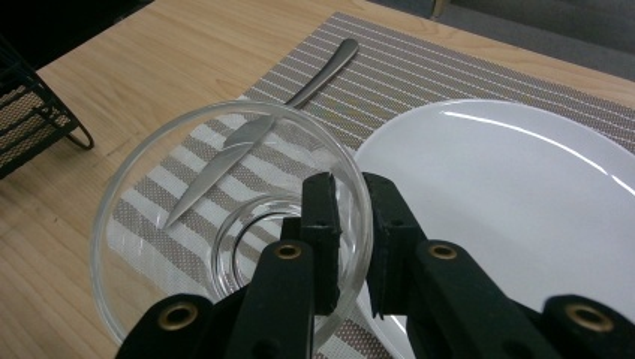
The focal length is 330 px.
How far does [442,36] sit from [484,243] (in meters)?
0.211

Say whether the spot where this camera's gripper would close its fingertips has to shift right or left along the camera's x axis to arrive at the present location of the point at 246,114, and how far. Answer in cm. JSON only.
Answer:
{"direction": "left", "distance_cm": 3.9}

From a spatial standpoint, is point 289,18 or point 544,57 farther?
point 289,18

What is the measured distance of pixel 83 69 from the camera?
0.308 meters

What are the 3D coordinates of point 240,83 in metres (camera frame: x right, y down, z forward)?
(-0.067, -0.085, 0.286)

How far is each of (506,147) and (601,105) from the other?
10.2 cm

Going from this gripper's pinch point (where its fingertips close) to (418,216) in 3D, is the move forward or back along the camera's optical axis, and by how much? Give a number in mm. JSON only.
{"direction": "forward", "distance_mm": 91}

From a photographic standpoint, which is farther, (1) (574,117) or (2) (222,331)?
(1) (574,117)

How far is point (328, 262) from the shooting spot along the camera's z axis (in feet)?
0.254

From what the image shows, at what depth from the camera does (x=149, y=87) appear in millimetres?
288

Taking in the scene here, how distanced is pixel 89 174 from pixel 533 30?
5.074 ft

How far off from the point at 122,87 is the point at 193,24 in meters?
0.105

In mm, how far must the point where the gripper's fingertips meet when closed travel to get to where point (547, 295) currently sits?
144

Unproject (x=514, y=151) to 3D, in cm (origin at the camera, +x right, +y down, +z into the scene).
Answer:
(13.7, -1.9, 22.3)

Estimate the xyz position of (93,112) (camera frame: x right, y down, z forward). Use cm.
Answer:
(-18.9, -5.6, 27.4)

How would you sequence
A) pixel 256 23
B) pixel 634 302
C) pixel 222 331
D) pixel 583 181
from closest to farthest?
pixel 222 331
pixel 634 302
pixel 583 181
pixel 256 23

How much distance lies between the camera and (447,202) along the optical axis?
0.683ft

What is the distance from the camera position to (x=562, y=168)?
213 millimetres

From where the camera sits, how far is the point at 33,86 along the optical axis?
19.8cm

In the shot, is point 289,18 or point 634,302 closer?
point 634,302

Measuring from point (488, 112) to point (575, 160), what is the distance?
0.204 ft

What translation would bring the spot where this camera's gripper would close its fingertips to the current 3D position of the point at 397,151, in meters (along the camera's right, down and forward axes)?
(0.047, -0.025, 0.112)

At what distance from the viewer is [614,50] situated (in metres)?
1.171

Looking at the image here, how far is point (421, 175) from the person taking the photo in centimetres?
21.9

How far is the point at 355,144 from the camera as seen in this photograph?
0.242 metres

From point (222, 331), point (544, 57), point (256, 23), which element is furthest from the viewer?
point (256, 23)

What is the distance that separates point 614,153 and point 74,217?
35.7cm
